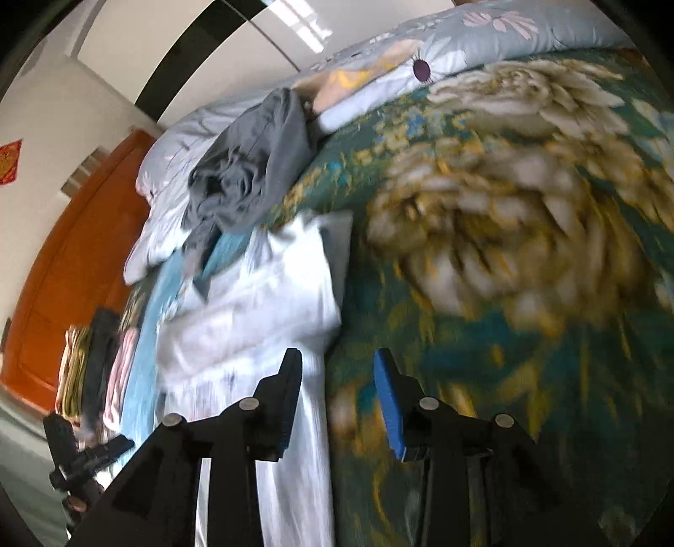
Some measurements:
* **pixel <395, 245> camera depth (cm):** 18.6
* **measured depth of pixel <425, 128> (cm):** 23.7
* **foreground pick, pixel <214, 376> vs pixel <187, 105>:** pixel <214, 376>
